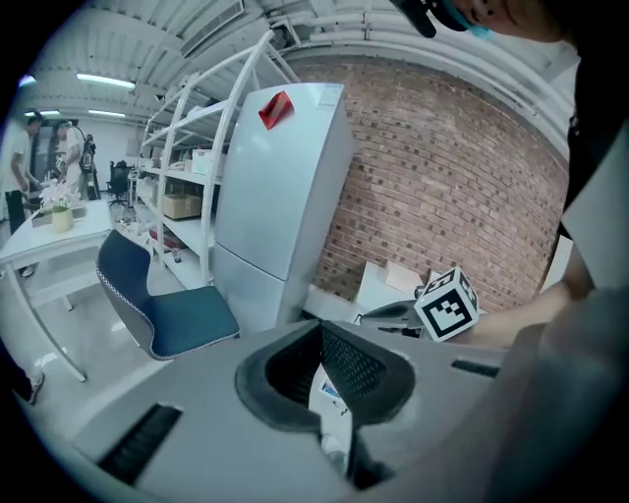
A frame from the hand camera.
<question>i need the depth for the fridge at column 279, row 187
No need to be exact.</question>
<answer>Approximately 22 inches.</answer>
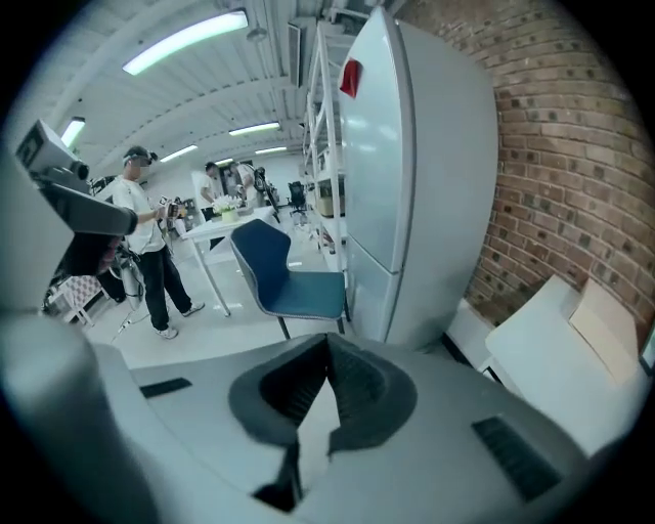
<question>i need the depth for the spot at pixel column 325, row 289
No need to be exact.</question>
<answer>Approximately 34 inches.</answer>
